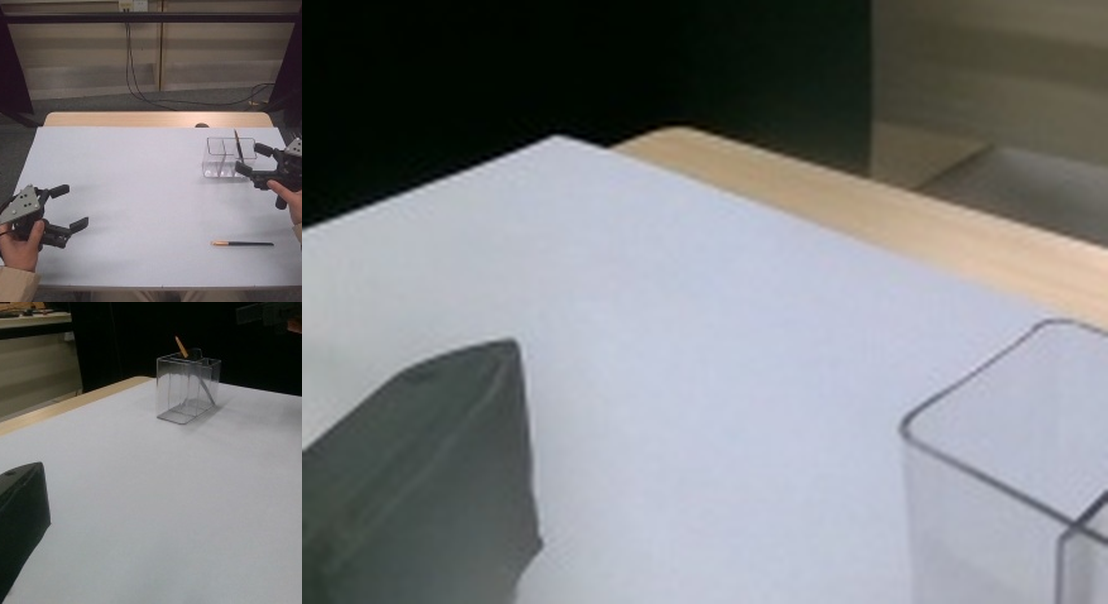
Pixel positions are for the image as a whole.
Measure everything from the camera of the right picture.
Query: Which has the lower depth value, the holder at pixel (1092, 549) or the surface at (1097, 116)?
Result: the holder at pixel (1092, 549)
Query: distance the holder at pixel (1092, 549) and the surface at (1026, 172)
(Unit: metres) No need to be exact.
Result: 1.90 metres
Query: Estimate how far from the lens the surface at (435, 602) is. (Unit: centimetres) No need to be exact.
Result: 7 centimetres
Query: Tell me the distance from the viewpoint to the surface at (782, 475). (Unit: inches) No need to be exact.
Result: 14 inches
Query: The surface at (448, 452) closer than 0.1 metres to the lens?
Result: yes
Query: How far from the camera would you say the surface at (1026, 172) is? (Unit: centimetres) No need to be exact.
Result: 194 centimetres
